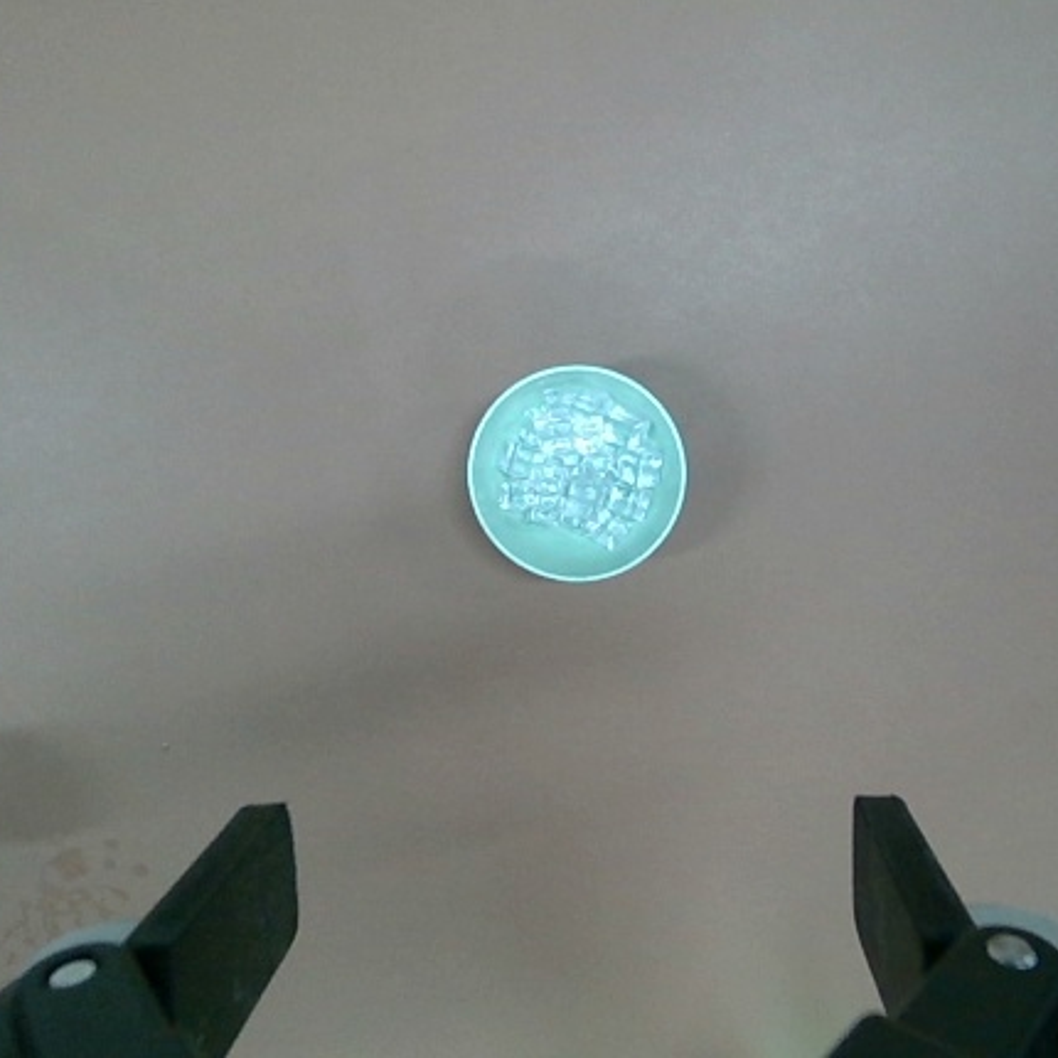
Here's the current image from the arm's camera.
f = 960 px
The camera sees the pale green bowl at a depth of 612 millimetres.
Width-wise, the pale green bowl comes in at 135 millimetres.
